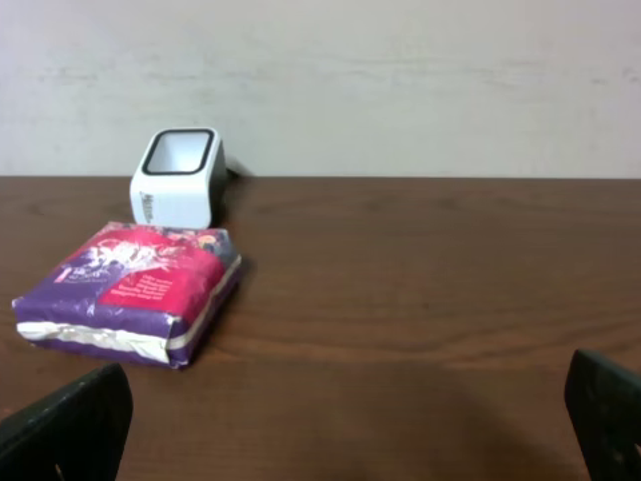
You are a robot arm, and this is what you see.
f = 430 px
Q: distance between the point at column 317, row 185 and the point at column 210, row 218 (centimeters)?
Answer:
16.8 cm
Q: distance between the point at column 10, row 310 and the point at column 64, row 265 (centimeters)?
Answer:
9.8 cm
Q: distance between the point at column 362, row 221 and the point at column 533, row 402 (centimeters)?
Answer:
27.3 cm
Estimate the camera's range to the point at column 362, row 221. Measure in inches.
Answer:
About 19.7 in from the camera.
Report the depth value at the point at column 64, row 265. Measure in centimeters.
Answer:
34.7 cm or so.
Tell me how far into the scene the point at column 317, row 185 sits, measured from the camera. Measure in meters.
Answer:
Approximately 0.592 m.
